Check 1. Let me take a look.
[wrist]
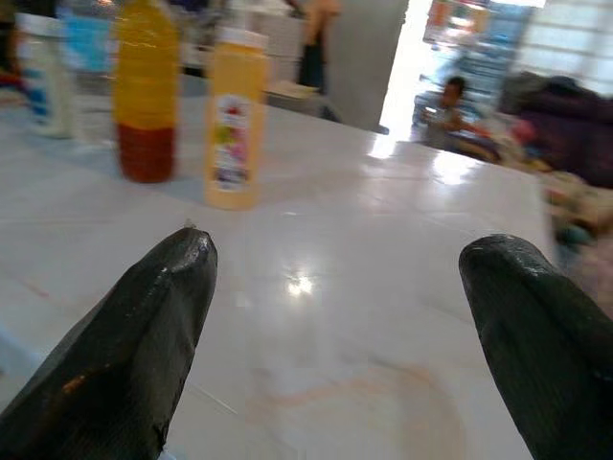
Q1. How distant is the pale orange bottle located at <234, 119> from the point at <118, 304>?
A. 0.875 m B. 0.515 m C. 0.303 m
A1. C

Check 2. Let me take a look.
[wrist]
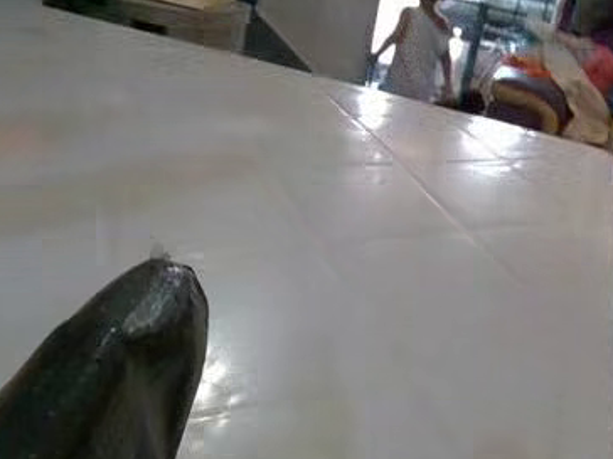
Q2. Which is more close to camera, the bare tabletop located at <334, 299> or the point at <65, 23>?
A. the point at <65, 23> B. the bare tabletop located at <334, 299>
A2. B

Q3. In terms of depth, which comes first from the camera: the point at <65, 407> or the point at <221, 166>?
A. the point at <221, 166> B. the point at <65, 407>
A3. B

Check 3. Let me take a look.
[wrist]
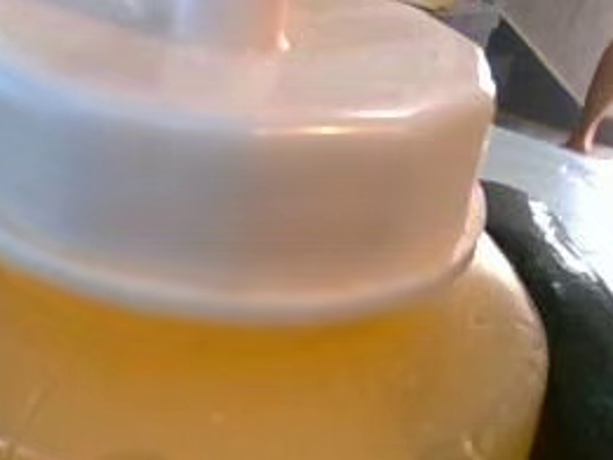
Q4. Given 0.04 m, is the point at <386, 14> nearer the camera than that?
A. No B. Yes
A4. A

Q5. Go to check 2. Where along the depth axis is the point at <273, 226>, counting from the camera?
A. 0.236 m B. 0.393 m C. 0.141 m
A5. B

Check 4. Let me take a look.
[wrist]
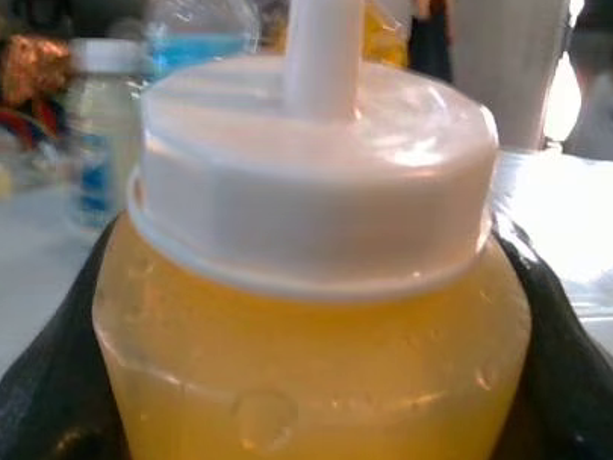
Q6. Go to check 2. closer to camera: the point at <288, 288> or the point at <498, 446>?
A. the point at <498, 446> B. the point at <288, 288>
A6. A

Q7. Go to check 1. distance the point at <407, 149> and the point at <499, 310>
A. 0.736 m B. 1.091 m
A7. A

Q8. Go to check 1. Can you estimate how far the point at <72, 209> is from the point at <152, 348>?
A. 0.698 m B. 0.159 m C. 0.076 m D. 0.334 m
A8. D

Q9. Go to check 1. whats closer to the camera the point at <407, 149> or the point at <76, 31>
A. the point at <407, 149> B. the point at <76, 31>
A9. B

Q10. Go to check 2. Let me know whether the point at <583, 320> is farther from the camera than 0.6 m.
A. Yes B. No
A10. B

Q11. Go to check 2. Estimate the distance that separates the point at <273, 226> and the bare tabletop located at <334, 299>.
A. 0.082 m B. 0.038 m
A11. A

